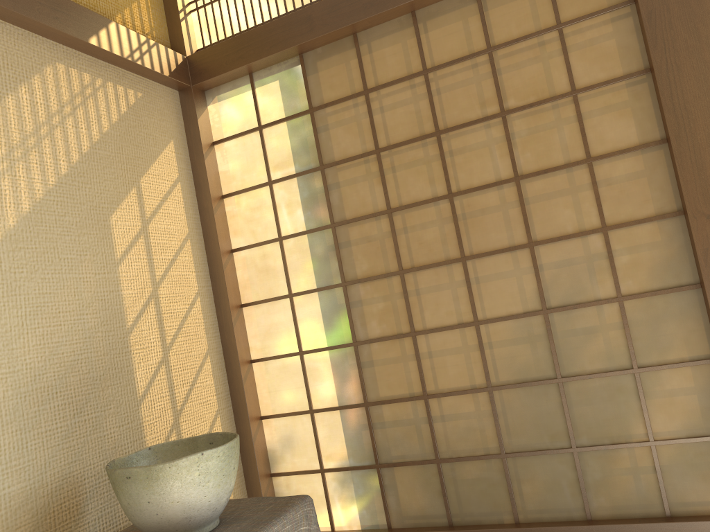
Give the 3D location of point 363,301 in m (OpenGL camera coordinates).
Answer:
(0.04, -0.15, -2.51)

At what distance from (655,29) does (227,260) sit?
1854 mm

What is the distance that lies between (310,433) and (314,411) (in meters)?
0.10

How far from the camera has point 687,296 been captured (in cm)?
206

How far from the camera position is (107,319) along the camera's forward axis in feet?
6.93

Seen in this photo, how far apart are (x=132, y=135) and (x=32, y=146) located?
49 cm

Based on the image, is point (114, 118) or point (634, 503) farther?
point (114, 118)

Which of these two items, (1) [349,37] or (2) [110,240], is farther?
(1) [349,37]

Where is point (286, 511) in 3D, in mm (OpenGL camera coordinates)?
(-191, -681, -1703)

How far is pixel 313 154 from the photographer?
2.60m

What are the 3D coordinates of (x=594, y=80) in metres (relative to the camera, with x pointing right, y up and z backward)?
(0.85, 0.66, -2.17)

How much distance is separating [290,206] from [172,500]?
1.40 meters

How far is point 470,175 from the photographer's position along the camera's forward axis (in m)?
2.34

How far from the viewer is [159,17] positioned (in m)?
2.74

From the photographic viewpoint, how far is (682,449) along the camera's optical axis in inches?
81.3

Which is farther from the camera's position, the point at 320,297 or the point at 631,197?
the point at 320,297

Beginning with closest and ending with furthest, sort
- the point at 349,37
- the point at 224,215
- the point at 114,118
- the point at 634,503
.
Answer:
the point at 634,503
the point at 114,118
the point at 349,37
the point at 224,215

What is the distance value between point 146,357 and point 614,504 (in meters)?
1.74

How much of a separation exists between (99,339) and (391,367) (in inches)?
43.0

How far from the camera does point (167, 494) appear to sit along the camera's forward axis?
60.4 inches

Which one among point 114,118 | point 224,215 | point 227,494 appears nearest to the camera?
point 227,494

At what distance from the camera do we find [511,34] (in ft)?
7.49

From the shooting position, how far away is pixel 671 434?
208 centimetres
